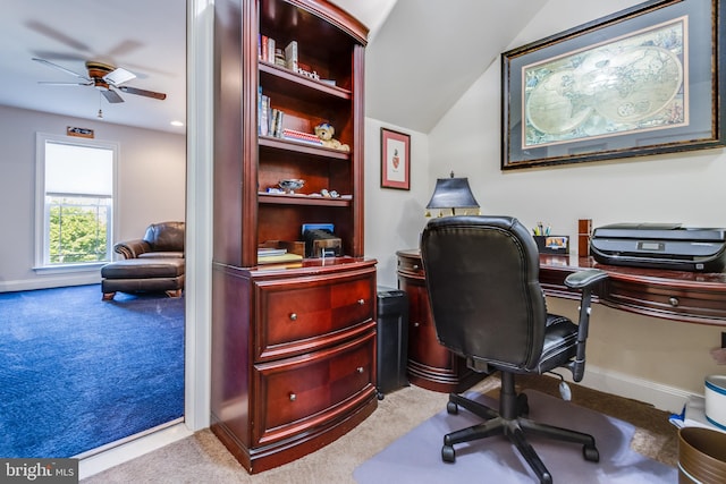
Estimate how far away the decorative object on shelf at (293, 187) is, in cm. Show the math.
Opposite edges: (278, 185), (304, 185)
Physical size ~ 14.1 cm
Size in pixels = 304 - 278 = 26 px
Focal length ~ 340 px
Depth = focal length * physical size / size in pixels = 340 * 14.1 / 26 = 184.4 cm
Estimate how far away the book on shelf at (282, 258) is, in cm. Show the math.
Opposite edges: (257, 260), (302, 257)
Physical size ~ 21.5 cm
Size in pixels = sqrt((302 - 257)**2 + (260 - 257)**2) = 45 px
Depth = focal length * physical size / size in pixels = 340 * 21.5 / 45 = 162.4 cm
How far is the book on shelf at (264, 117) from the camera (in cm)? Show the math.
Opposite edges: (264, 94), (264, 136)
Physical size ~ 20.4 cm
Size in pixels = 136 - 94 = 42 px
Depth = focal length * physical size / size in pixels = 340 * 20.4 / 42 = 165.1 cm
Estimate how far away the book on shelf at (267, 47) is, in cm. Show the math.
Opposite edges: (266, 36), (266, 62)
Physical size ~ 12.9 cm
Size in pixels = 62 - 36 = 26 px
Depth = focal length * physical size / size in pixels = 340 * 12.9 / 26 = 168.7 cm
